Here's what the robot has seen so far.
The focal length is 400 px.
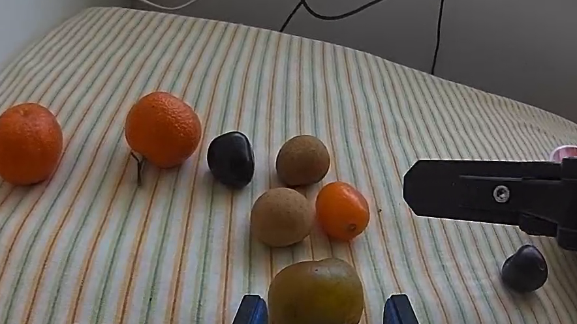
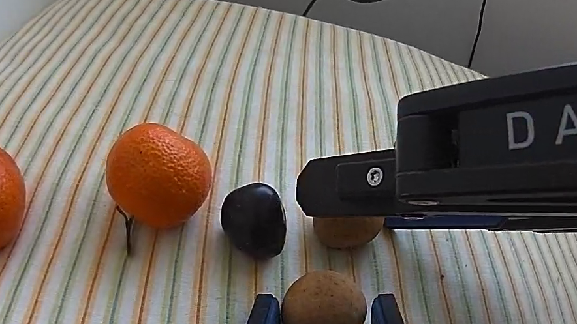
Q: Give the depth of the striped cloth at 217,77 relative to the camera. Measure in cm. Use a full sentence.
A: The striped cloth at 217,77 has a depth from the camera of 19.5 cm.
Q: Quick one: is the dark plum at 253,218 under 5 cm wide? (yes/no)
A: yes
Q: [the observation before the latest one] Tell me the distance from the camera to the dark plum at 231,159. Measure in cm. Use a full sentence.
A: The z-distance from the camera to the dark plum at 231,159 is 17.6 cm.
